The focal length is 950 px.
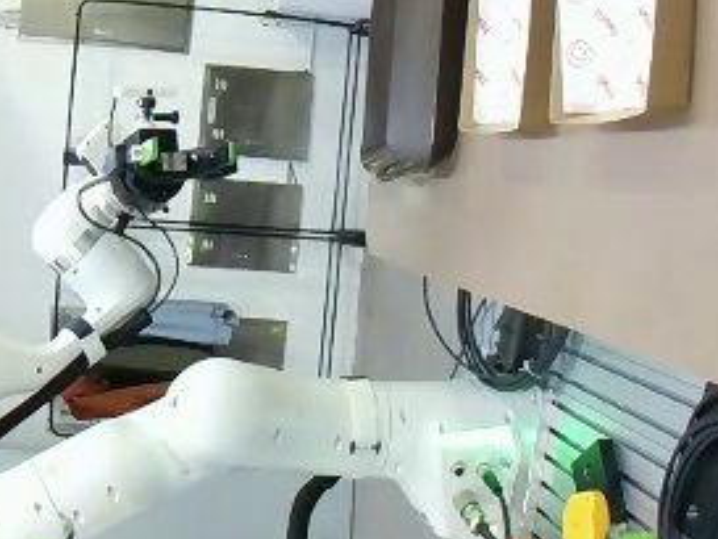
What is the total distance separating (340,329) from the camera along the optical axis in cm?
444.2

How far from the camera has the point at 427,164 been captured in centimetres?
91.7

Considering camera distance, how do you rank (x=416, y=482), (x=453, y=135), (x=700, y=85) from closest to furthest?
(x=700, y=85), (x=453, y=135), (x=416, y=482)

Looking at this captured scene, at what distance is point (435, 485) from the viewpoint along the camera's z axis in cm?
102.1

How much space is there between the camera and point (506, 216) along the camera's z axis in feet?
2.507

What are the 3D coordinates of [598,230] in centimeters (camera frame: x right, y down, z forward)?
(15.6, -2.6, 60.8)

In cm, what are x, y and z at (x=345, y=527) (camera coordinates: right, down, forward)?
(-5.8, 121.5, 439.3)

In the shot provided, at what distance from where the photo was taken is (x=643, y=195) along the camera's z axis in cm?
55.5

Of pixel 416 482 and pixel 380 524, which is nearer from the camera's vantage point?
pixel 416 482

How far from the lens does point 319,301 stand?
14.500 ft

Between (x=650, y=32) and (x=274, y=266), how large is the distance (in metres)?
3.899

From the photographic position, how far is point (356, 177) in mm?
4430

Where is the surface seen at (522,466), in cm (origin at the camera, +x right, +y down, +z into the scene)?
(17.5, 21.0, 99.6)

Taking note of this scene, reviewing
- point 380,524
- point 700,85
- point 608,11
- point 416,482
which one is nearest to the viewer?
point 700,85

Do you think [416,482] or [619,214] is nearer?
[619,214]

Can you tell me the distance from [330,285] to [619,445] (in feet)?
11.855

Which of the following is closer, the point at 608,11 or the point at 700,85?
the point at 700,85

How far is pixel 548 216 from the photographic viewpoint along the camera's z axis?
2.246 ft

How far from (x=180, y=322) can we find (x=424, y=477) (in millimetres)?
3235

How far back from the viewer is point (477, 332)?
108.5cm

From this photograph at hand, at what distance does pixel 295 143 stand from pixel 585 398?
358.3cm

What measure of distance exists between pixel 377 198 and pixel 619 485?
0.488m

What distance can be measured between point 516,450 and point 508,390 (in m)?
0.069
